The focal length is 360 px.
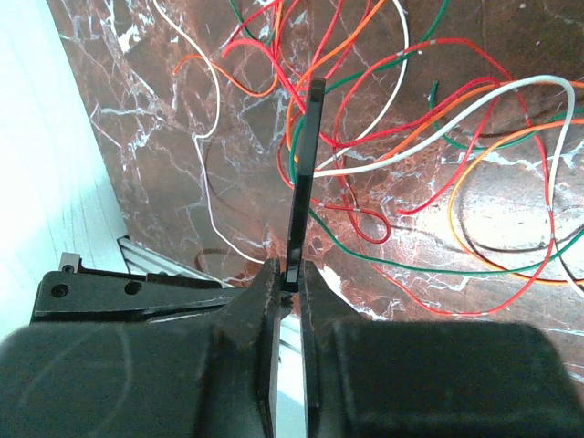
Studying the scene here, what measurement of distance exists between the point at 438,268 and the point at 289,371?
0.757 feet

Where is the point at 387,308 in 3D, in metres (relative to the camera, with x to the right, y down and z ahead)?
(0.072, 0.067, 0.277)

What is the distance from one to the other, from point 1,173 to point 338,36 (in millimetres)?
548

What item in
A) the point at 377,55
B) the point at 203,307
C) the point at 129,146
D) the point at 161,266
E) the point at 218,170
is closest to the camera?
the point at 203,307

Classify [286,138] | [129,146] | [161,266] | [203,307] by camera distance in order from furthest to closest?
[161,266], [129,146], [286,138], [203,307]

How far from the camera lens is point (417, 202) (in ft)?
0.742

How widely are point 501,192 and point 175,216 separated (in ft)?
1.258

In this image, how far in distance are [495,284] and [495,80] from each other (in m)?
0.114

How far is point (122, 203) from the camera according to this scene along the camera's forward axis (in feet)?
1.910

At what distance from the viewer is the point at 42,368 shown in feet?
0.109

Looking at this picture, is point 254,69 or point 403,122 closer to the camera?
point 403,122

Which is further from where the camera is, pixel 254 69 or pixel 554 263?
pixel 254 69

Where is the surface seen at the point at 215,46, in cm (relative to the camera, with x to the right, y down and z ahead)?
(-6.6, -14.6, 29.7)

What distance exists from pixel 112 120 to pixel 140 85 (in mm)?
115

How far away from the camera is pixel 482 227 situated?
20.4cm

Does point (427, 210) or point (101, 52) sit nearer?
point (427, 210)

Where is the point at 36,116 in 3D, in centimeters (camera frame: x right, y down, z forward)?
(-38.8, -15.9, 53.4)

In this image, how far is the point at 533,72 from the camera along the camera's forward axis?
162 millimetres

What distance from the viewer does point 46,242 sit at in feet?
1.904

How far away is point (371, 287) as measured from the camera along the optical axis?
11.02 inches

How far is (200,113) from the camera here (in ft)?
1.136

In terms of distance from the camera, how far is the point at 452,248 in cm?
22.2

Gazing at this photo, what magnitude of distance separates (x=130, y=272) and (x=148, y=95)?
15.99 inches
